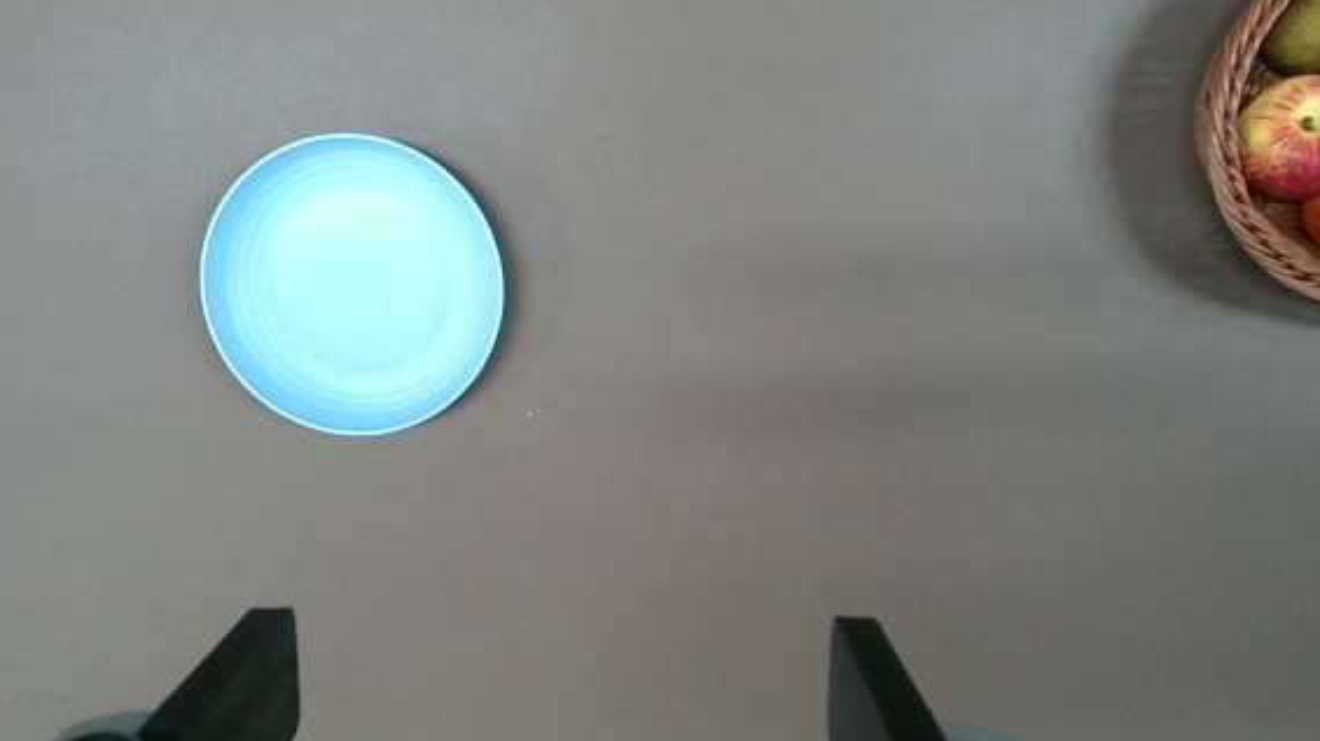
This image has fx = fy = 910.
Which way, left or right, should you tell someone standing behind the camera and facing the same way to turn so the apple is straight ahead? Return JSON.
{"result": "right"}
For someone facing the lens head-on, which arm, right or left, could reach the apple without crossing their body? Return JSON.
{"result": "left"}
